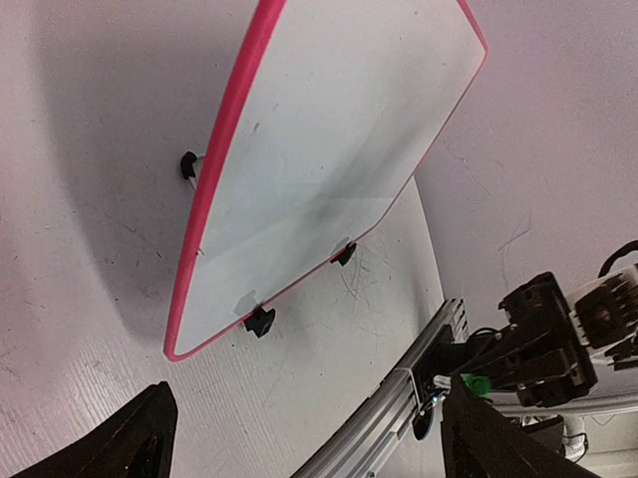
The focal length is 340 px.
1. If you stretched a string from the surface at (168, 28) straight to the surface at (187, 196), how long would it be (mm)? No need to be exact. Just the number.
188
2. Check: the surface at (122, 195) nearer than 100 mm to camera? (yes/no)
no
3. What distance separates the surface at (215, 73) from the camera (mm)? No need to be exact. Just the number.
333
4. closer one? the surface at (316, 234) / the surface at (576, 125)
surface at (316, 234)
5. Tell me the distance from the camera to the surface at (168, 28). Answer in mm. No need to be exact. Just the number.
292
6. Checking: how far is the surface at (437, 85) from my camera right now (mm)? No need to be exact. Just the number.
254
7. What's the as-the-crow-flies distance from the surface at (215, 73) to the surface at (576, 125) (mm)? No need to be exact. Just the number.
646
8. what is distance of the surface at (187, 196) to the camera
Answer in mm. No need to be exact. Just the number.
285
